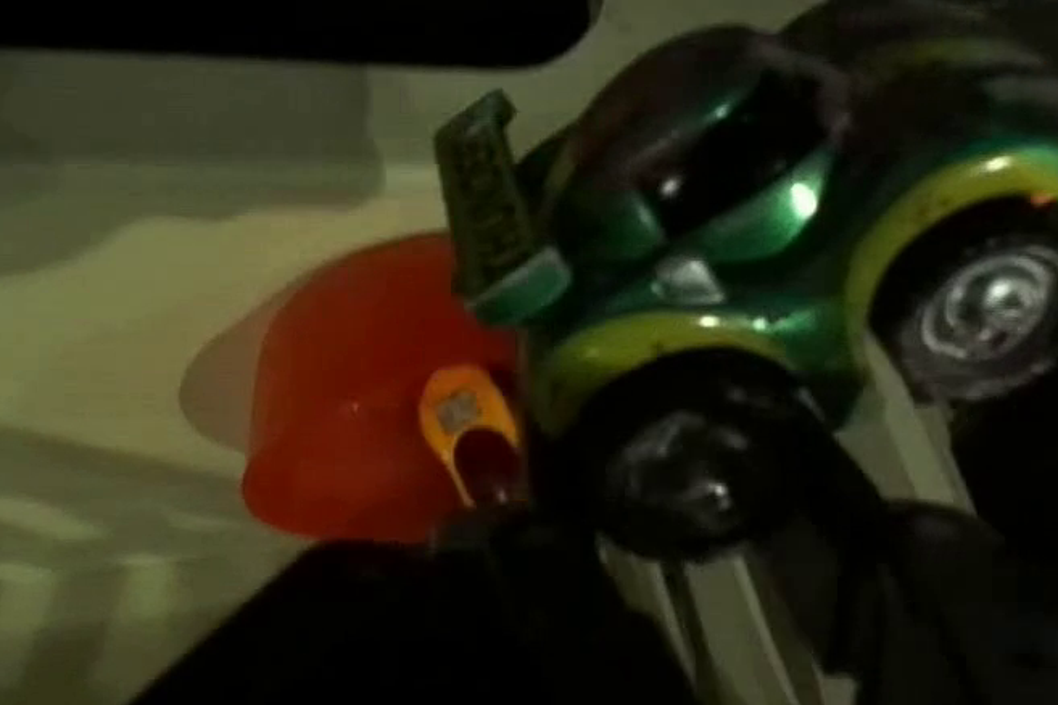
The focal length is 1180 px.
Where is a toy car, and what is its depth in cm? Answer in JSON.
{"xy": [841, 176], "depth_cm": 14.0}
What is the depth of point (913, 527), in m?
0.126
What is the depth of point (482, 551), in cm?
12.7
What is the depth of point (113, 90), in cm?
28.1
